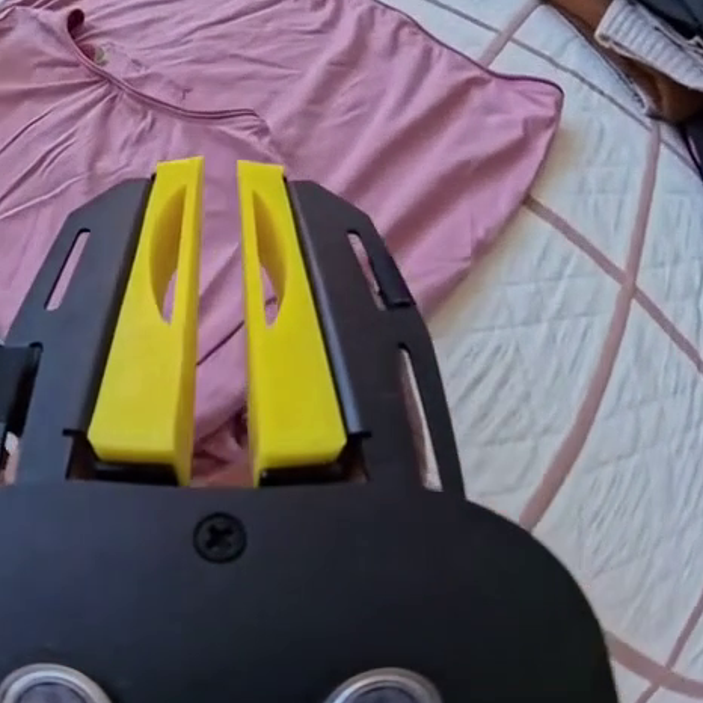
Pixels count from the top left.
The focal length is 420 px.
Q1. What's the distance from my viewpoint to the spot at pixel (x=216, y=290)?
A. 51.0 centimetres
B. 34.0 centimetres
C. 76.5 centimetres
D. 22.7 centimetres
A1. D.

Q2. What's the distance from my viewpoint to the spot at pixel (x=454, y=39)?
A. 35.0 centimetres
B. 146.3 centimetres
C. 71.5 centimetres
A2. A.

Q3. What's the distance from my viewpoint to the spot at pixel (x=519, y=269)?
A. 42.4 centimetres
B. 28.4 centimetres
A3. B.

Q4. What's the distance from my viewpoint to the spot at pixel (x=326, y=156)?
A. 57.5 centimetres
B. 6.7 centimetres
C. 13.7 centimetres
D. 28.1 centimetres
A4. D.

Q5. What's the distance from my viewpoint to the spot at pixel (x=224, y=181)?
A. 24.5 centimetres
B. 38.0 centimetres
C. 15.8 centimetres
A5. A.

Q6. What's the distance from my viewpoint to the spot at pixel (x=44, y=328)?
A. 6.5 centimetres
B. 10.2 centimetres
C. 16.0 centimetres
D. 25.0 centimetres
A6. A.

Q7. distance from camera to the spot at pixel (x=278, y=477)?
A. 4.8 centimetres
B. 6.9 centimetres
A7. B.

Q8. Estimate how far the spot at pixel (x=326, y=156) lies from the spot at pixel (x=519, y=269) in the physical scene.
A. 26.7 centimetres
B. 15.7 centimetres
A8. B.

